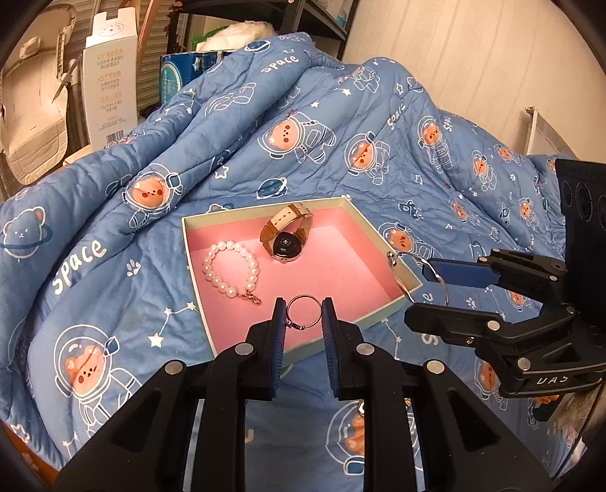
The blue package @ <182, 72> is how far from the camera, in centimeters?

33.3

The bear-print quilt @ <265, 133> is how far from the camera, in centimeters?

30.6

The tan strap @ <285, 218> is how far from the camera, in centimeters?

22.5

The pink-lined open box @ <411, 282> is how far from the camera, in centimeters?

21.9

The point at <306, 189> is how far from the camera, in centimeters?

35.3

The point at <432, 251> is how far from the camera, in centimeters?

32.5

